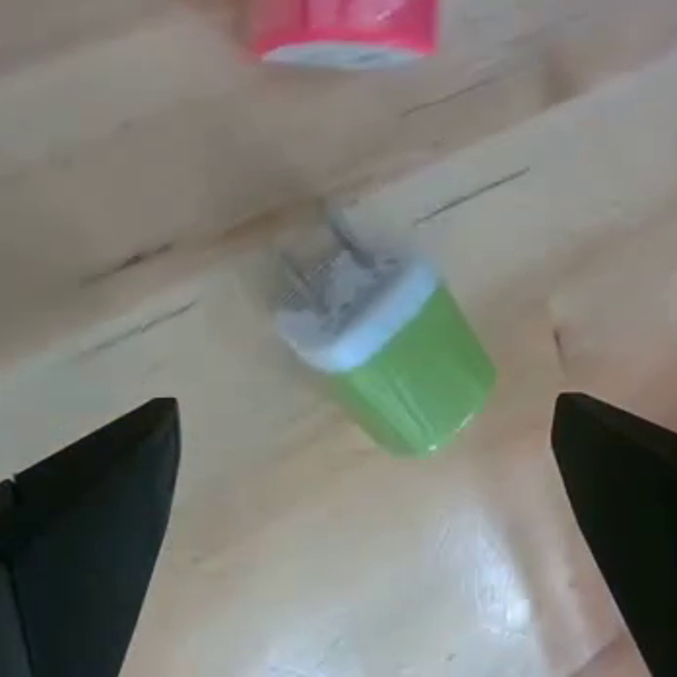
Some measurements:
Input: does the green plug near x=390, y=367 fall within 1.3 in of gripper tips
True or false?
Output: True
